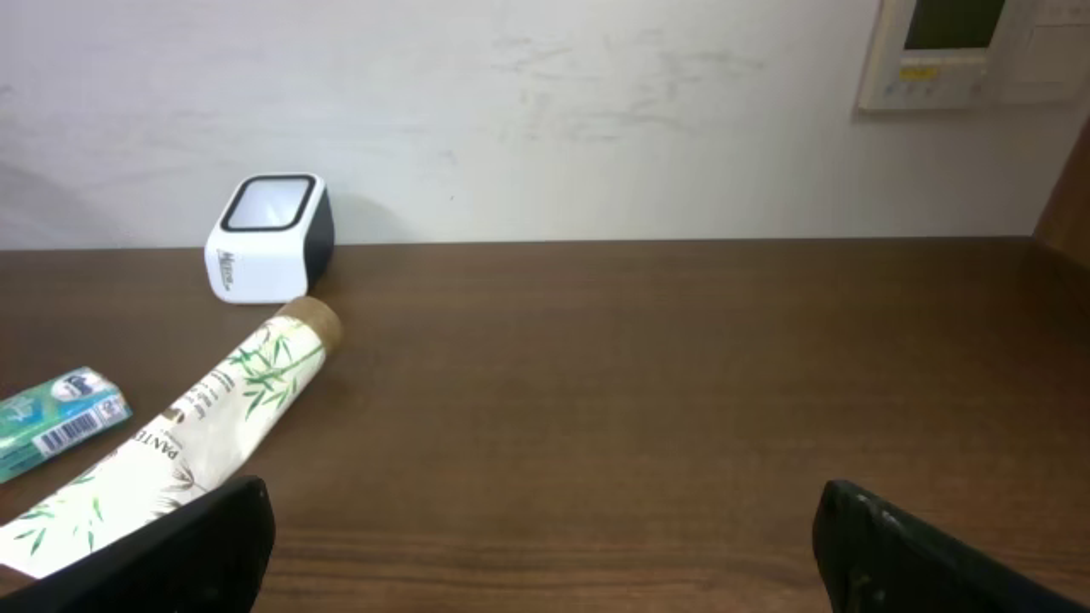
Edge to edge, how wide is the white barcode scanner seen at (269, 240)? Tell me briefly. -> 0.115 metres, roughly.
What's the camera depth reading for the tube seen at (191, 448)? Tell me briefly. -> Somewhere near 0.296 metres.
